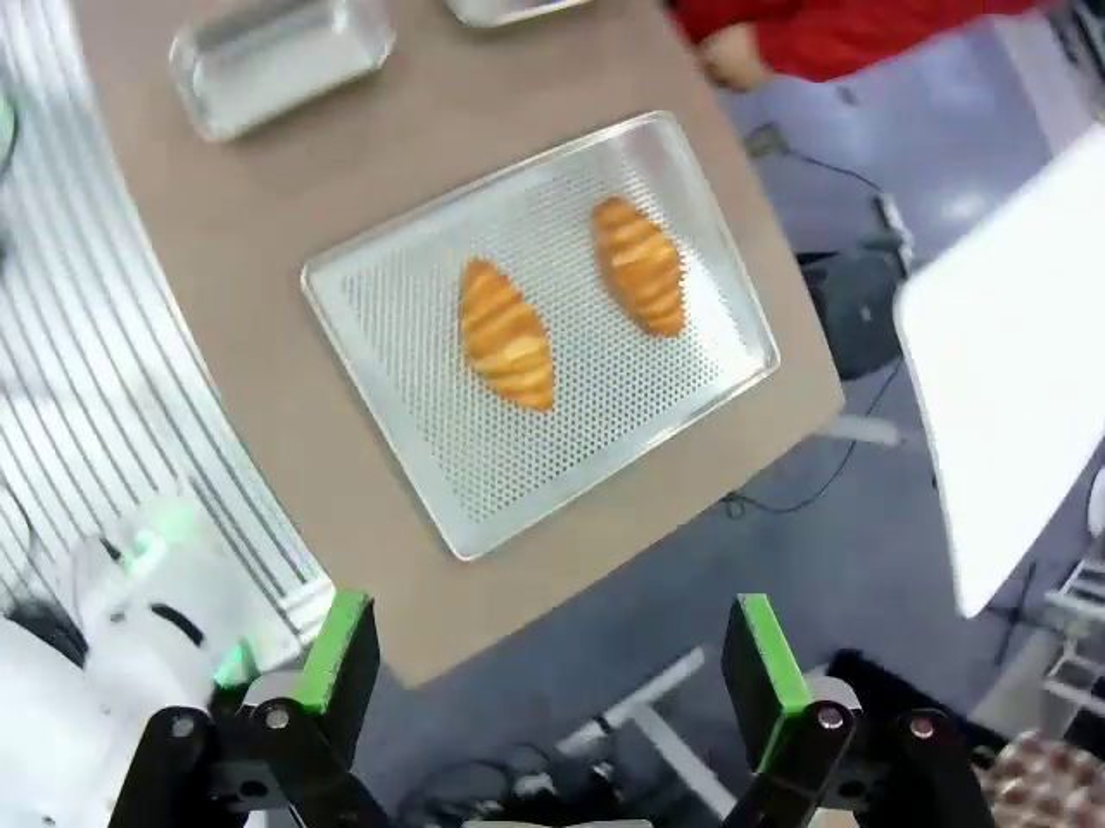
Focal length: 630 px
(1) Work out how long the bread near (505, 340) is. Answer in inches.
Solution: About 5.1 inches
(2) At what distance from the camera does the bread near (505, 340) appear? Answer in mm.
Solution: About 524 millimeters
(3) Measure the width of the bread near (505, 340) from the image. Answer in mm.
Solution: About 70 millimeters
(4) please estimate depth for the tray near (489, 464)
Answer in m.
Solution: About 0.579 meters
